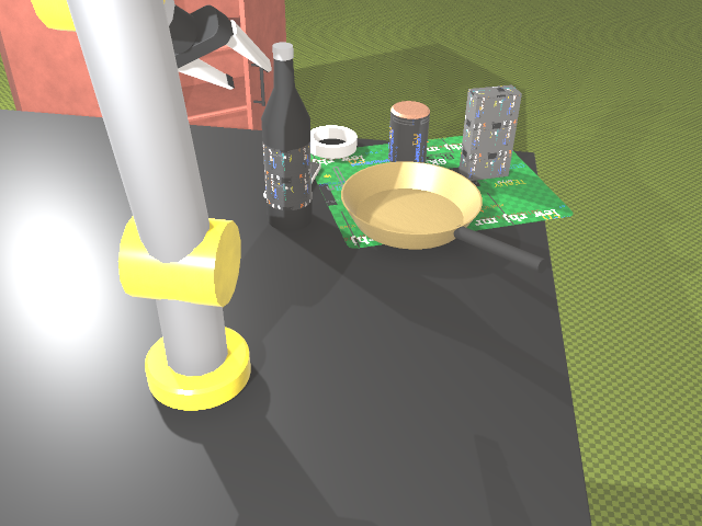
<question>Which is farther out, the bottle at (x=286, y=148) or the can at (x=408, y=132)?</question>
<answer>the can</answer>
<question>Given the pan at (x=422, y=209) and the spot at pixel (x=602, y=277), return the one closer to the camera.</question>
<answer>the pan at (x=422, y=209)</answer>
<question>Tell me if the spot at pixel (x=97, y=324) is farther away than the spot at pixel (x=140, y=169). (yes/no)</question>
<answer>yes</answer>
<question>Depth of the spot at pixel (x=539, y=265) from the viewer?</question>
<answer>101.8 centimetres</answer>
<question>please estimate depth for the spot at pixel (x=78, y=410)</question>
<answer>88.3 centimetres</answer>
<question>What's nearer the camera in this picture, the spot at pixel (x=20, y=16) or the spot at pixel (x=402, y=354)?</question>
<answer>the spot at pixel (x=402, y=354)</answer>
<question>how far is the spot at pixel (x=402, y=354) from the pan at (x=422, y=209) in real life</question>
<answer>36.6 centimetres</answer>
